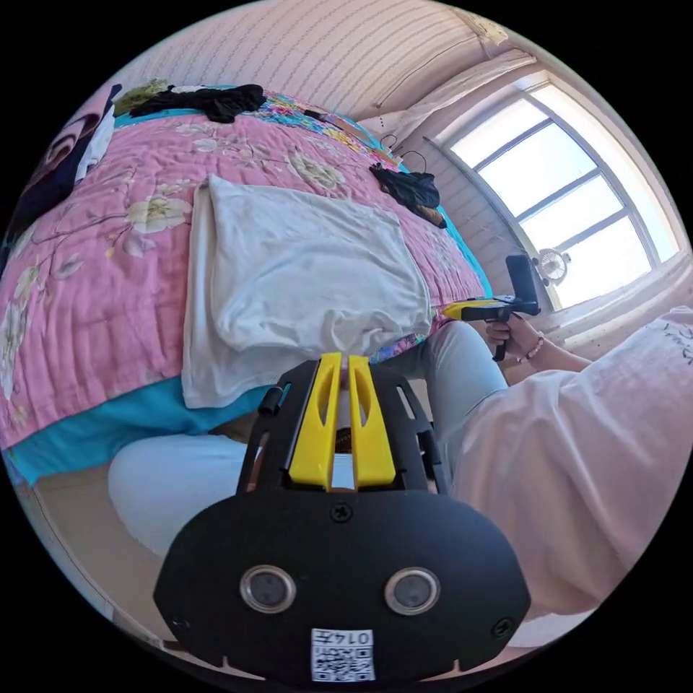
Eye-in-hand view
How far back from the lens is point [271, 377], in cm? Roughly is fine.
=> 25
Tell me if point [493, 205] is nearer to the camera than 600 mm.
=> no
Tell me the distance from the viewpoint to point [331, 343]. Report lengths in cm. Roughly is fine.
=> 29
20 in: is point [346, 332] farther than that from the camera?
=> no
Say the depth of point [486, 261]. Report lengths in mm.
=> 1466
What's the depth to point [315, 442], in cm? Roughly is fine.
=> 7
